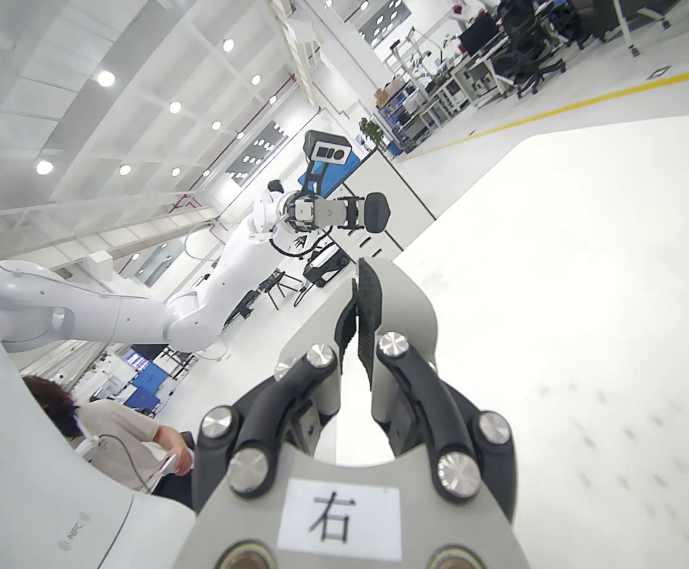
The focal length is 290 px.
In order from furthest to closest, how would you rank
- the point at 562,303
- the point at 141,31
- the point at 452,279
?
1. the point at 141,31
2. the point at 452,279
3. the point at 562,303

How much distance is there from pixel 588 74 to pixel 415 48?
3.921 metres

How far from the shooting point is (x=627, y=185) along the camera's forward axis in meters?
0.297

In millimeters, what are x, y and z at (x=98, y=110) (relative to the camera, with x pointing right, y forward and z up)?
(-2889, 3014, 2038)

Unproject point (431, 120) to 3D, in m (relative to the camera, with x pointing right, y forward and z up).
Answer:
(1.765, 5.718, 3.323)

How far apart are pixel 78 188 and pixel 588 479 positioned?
18.664 ft

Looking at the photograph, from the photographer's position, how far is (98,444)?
1.022 m

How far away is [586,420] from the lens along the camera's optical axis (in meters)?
0.187

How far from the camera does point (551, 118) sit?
2460 millimetres

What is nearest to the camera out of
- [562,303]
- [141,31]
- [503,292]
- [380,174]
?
[562,303]

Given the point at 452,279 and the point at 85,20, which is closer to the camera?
the point at 452,279

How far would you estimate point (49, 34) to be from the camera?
2056 millimetres

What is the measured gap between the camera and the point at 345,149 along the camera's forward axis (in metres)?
0.409

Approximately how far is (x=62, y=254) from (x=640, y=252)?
6068 millimetres

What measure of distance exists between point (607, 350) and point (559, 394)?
4.8cm

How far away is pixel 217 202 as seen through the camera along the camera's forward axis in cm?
595.8

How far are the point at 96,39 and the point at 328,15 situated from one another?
3578mm

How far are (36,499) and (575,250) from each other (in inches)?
24.36

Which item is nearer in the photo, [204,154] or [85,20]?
[85,20]

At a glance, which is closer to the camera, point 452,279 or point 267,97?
point 452,279

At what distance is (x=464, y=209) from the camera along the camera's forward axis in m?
0.590

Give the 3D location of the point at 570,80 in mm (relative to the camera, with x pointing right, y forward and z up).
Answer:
(2299, 2725, 2066)

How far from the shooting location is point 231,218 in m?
5.847
